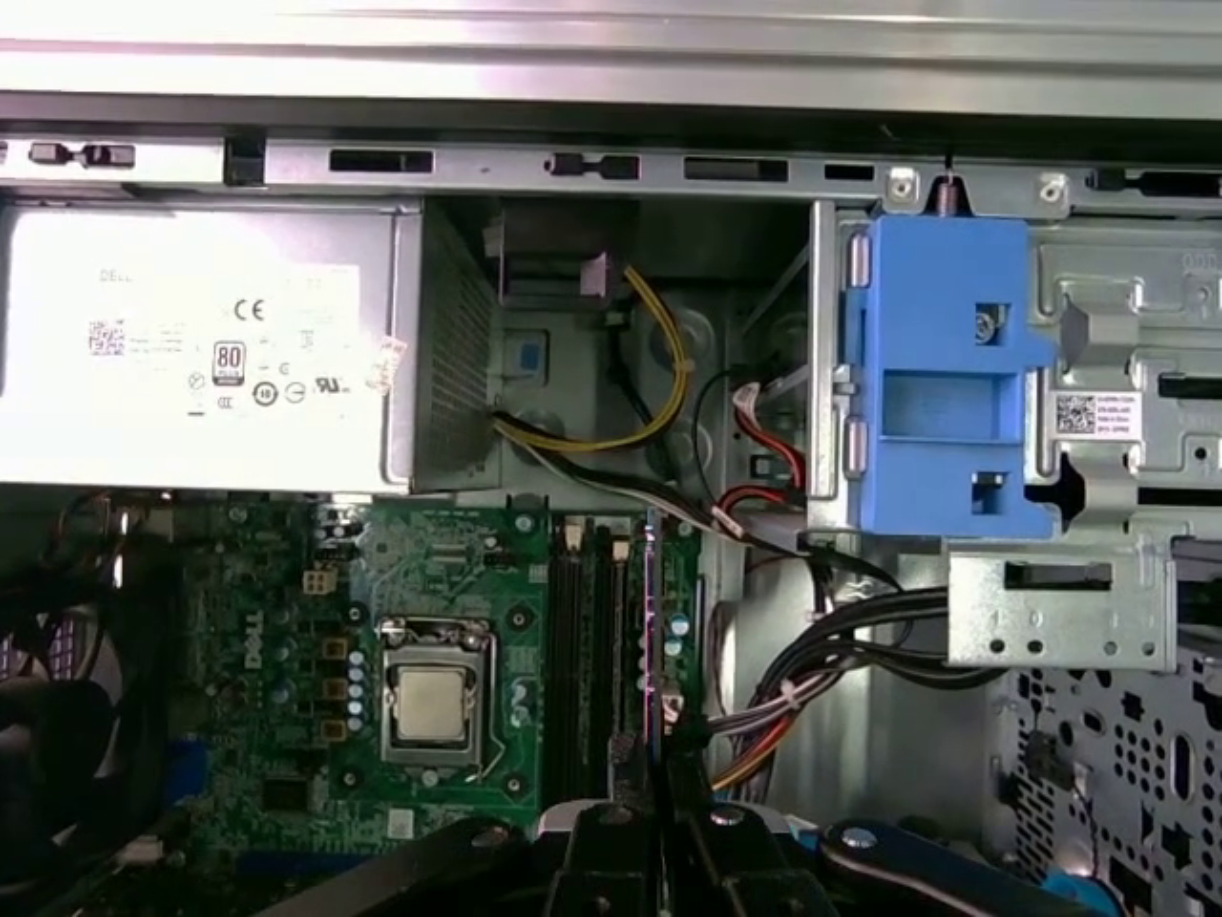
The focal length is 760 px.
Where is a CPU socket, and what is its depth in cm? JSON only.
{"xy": [440, 660], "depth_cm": 33.8}
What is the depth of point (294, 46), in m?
0.190
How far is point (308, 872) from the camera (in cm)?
33.2
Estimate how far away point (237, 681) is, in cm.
34.2
